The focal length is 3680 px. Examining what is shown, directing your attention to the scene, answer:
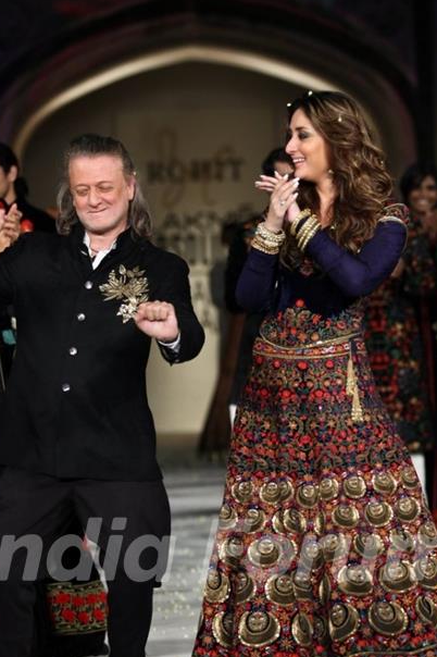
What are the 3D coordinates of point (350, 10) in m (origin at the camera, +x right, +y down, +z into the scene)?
(0.85, -2.04, 23.60)

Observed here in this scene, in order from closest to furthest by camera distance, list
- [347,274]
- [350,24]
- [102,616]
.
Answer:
[347,274] < [102,616] < [350,24]

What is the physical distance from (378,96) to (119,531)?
1609cm

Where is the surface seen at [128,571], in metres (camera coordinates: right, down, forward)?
(-0.20, 0.53, 7.99)

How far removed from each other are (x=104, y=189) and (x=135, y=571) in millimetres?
840

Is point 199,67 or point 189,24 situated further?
point 199,67

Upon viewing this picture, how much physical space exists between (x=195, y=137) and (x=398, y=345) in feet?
46.5

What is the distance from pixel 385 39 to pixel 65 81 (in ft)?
7.37

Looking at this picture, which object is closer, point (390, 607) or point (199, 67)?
point (390, 607)

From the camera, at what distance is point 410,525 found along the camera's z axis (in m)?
8.00

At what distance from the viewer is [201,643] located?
8.09 m

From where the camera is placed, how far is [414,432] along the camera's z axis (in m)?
14.8

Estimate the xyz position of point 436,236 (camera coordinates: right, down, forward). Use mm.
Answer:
(890, -375, 15012)

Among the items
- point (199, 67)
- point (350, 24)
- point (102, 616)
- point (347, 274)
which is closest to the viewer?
point (347, 274)

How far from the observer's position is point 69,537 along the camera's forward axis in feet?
34.6

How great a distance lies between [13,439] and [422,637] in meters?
0.99

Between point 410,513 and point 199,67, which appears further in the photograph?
point 199,67

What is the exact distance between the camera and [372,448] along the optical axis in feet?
26.4

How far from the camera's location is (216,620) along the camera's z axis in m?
8.08

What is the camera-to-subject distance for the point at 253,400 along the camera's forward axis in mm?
8209

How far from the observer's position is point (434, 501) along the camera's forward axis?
50.0 ft

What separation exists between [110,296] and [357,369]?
58 cm

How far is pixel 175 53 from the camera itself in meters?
25.2
